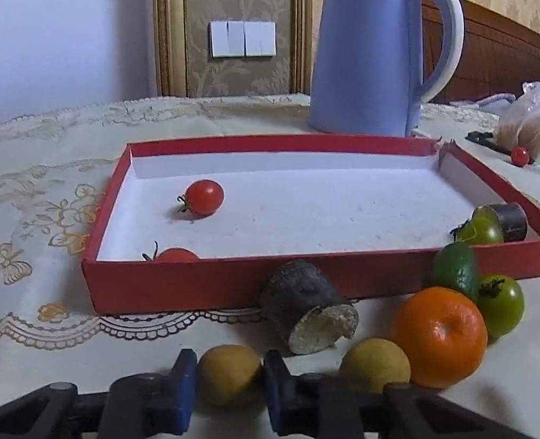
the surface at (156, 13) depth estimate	30.7 in
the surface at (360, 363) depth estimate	5.7 in
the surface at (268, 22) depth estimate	36.0 in
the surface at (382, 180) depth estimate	14.1 in
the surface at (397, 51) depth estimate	17.2 in
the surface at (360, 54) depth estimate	17.3 in
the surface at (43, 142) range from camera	17.7 in
